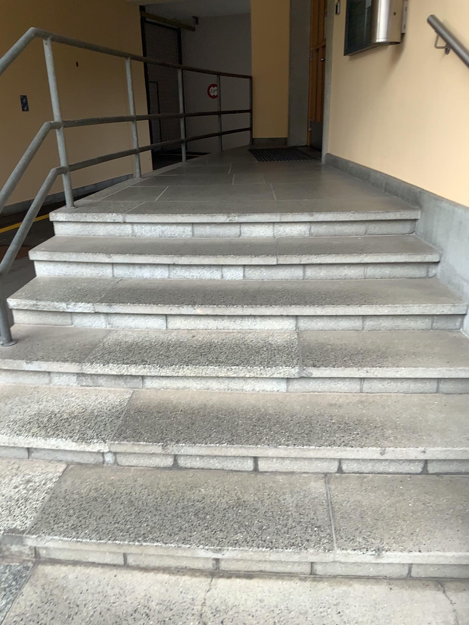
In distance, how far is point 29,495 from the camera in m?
1.83

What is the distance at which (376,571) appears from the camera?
5.38 ft

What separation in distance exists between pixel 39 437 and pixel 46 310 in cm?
76

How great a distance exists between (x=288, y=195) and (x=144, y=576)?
2.30m

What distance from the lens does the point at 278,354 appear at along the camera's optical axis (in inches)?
86.3

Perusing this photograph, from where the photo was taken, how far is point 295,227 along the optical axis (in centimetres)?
283

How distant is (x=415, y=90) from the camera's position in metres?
2.85

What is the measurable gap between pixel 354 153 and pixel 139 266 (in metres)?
2.19

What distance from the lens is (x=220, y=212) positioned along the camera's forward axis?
9.55 ft

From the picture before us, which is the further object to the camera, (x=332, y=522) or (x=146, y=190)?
(x=146, y=190)

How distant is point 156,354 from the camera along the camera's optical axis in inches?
87.6

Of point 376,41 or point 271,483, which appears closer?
point 271,483

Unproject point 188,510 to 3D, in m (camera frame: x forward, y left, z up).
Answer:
(1.74, 0.15, -0.69)

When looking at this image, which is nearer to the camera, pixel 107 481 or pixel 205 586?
pixel 205 586

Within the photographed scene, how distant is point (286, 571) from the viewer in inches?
66.2

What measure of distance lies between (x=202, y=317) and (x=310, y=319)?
50 cm

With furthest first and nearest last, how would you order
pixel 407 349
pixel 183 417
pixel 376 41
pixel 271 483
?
pixel 376 41 → pixel 407 349 → pixel 183 417 → pixel 271 483

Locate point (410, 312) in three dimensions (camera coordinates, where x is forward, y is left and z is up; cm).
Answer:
(235, -80, -3)

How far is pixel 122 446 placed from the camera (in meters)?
1.89

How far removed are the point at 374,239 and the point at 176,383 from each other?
1349 mm

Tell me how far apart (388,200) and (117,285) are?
1682 millimetres

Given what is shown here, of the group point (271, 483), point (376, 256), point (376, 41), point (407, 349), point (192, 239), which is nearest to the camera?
point (271, 483)

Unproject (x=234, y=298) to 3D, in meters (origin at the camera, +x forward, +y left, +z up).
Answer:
(2.46, 0.00, 0.04)
